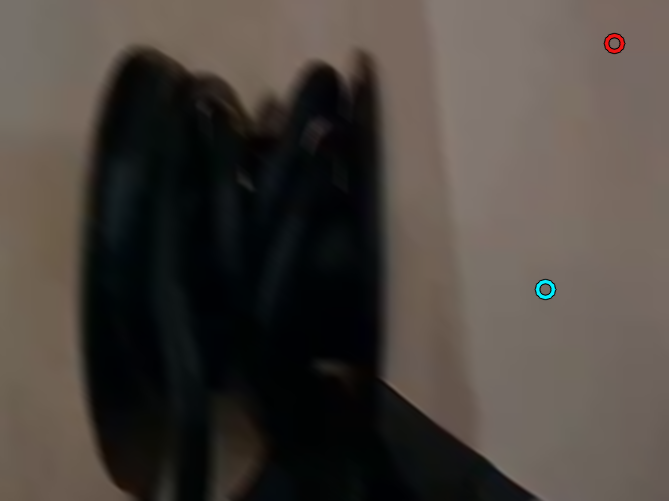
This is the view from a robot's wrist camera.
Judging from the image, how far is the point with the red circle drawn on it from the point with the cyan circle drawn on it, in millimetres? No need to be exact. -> 79 mm
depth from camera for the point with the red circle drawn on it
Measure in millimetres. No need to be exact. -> 190 mm
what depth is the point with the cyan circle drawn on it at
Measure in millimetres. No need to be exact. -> 156 mm
